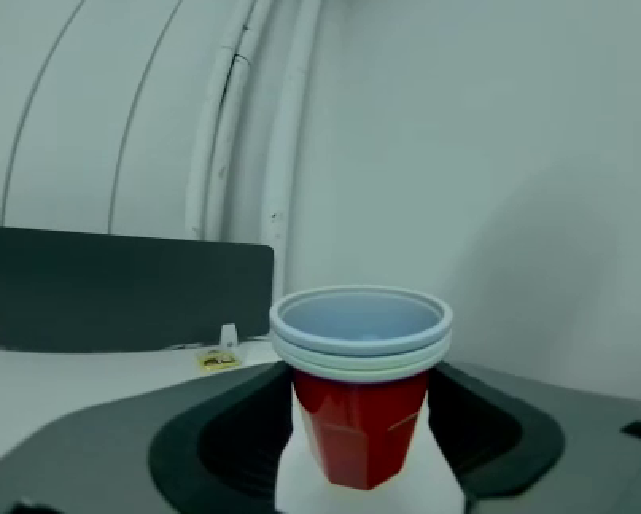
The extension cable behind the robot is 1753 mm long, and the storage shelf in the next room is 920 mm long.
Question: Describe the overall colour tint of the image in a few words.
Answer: A cool, slightly greenish tint.

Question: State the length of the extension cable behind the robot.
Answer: 1753 mm

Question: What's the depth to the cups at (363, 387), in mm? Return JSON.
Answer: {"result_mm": 67}

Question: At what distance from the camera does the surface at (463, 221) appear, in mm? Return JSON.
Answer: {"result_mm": 486}

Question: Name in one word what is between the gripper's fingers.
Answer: Cups

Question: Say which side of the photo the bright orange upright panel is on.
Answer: Left, but the panel is dark, not orange.

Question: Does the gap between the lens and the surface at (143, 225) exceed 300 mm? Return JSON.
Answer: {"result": true}

